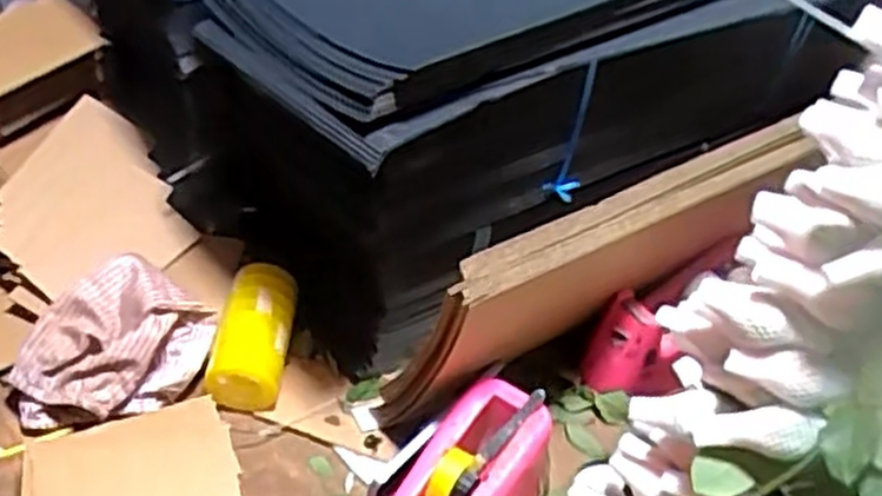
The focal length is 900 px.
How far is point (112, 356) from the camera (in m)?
0.70
